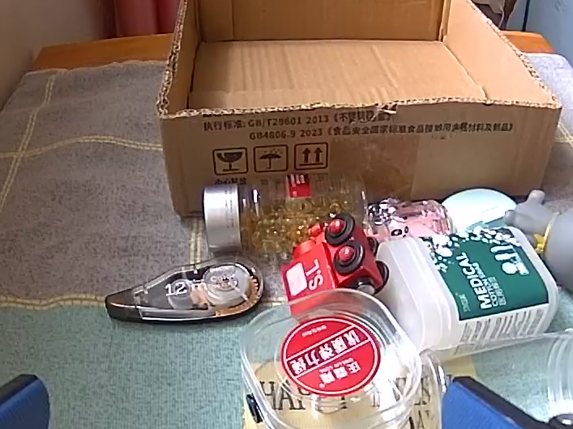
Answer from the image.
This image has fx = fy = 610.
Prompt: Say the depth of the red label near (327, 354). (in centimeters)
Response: About 26.1 cm from the camera.

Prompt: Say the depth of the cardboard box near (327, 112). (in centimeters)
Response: About 33.8 cm from the camera.

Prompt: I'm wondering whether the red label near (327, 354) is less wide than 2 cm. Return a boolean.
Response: false

